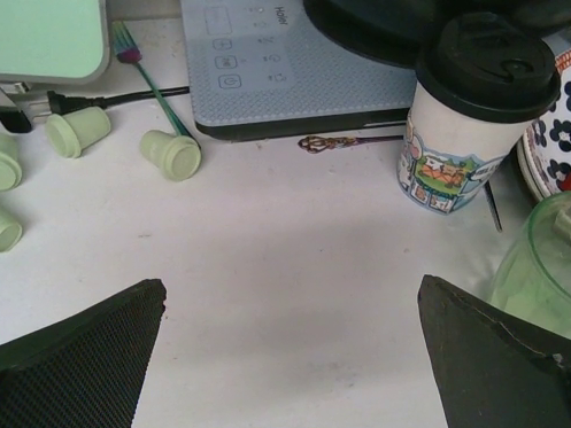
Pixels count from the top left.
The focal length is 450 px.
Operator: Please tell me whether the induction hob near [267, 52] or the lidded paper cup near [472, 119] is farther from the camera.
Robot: The induction hob is further.
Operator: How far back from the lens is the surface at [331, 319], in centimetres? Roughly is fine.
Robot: Maybe 30 centimetres.
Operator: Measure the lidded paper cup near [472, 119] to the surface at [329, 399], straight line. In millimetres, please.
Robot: Roughly 191 millimetres in a straight line.
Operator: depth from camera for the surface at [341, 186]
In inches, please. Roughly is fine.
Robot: Approximately 15 inches.
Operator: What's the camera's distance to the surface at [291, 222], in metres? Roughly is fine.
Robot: 0.34 metres, roughly.
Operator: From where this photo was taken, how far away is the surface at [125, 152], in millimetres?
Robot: It's about 380 millimetres away.
